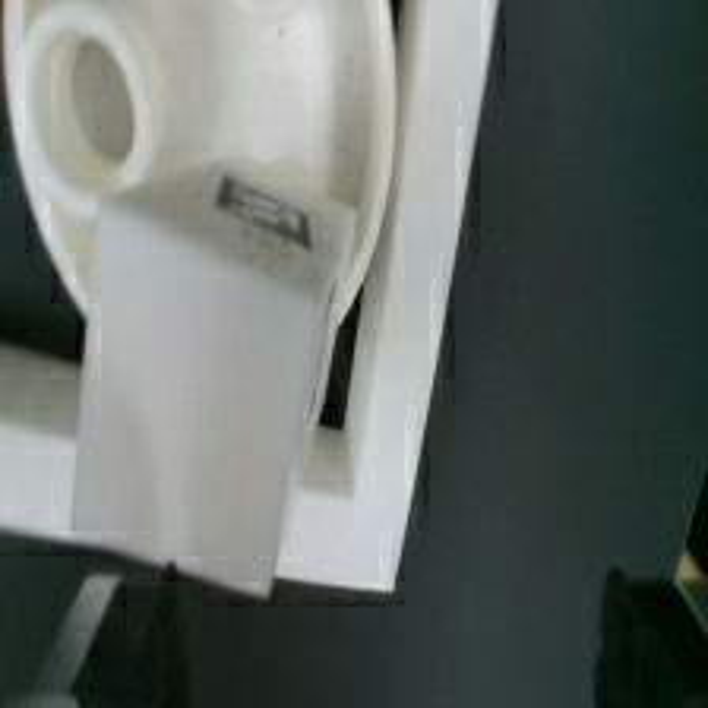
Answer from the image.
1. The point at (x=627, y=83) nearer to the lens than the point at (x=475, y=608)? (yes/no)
Yes.
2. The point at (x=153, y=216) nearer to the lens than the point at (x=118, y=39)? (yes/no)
Yes.
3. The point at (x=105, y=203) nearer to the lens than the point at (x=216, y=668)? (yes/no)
Yes.
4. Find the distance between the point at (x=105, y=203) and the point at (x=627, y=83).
~0.182m.
